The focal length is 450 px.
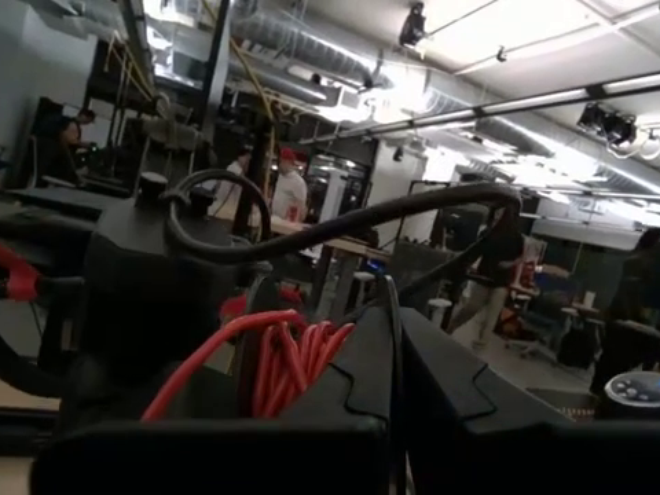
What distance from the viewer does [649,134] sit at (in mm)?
4410

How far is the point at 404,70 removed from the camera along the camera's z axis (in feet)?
15.016

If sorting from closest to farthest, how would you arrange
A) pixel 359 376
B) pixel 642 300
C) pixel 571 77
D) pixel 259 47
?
pixel 359 376
pixel 642 300
pixel 571 77
pixel 259 47

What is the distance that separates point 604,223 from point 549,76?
1976mm

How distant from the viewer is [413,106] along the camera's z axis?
4.905 metres

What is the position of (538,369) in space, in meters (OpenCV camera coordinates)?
(2.153, 1.259, 4.505)

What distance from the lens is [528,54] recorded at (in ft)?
12.951

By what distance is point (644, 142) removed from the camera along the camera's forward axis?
446.6 cm

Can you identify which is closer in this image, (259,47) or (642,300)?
(642,300)

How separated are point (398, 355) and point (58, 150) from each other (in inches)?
195.64

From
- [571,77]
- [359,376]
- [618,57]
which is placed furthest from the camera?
[571,77]

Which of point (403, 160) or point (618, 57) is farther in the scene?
point (403, 160)

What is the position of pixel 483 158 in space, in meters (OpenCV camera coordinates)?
(1.947, -1.123, 5.593)

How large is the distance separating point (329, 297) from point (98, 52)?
405.9cm

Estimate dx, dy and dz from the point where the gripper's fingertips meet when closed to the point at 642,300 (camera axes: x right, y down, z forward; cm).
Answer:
(171.9, 27.5, 227.7)

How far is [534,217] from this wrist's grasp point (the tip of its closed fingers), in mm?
6137

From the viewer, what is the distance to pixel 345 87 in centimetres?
514.4

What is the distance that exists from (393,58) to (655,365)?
3.586 meters

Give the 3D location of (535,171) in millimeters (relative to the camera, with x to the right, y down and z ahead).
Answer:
(2591, -960, 5515)

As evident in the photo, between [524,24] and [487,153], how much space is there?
6.915ft

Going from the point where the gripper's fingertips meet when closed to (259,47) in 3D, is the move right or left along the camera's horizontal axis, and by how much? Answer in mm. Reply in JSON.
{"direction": "left", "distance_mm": 763}

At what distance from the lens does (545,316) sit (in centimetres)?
513.2

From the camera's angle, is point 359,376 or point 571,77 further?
point 571,77

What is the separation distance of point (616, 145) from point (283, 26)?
3.609 metres

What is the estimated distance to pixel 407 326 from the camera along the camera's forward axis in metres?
0.090

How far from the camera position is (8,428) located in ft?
1.776

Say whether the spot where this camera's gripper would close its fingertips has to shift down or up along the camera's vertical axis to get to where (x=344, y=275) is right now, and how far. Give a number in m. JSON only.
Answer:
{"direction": "down", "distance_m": 0.164}
